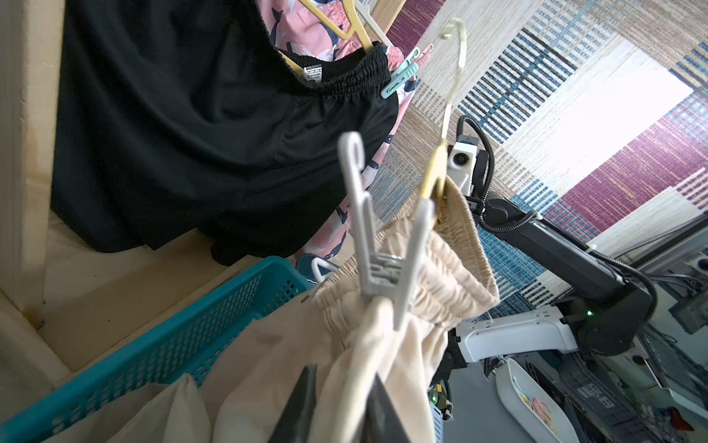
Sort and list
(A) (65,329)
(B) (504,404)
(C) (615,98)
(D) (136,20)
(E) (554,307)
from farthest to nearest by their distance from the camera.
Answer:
(B) (504,404) > (C) (615,98) > (E) (554,307) > (A) (65,329) > (D) (136,20)

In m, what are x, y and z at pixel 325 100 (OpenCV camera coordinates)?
(-0.023, -0.145, 0.338)

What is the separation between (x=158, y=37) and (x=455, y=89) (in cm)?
66.9

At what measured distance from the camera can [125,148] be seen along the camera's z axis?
30.1 cm

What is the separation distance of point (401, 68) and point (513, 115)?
464mm

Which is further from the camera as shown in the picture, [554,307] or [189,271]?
[554,307]

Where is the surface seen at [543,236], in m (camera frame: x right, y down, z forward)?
(0.333, 0.033, 0.409)

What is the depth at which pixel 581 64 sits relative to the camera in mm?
569

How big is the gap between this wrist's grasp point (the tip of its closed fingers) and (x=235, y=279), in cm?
29.8

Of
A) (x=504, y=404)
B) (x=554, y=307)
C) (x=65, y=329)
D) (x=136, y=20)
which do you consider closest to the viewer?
(x=136, y=20)

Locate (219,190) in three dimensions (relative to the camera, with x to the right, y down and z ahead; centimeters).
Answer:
(-18.0, -3.3, 36.3)

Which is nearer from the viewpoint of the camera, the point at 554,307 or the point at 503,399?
the point at 554,307

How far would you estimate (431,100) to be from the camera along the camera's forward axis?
70.8cm

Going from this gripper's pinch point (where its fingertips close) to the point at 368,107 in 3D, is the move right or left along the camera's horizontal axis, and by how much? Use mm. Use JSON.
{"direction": "right", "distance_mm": 35}

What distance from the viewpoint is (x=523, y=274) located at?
2.332 feet

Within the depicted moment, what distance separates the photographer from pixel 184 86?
0.291 meters

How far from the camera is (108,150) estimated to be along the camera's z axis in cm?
30.2

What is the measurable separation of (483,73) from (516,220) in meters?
0.425

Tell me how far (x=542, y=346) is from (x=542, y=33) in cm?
64.9

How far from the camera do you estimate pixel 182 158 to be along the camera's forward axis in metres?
0.327

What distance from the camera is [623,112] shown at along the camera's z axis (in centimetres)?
56.3

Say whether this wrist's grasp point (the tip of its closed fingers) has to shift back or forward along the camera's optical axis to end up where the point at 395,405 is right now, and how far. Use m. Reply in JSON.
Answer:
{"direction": "back", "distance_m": 0.030}

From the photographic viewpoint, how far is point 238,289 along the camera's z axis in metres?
0.357

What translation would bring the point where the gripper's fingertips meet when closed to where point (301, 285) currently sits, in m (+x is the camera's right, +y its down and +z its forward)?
(-0.067, 0.058, 0.310)

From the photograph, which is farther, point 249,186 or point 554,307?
point 554,307

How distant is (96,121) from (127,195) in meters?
0.095

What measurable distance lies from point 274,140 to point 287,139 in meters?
0.017
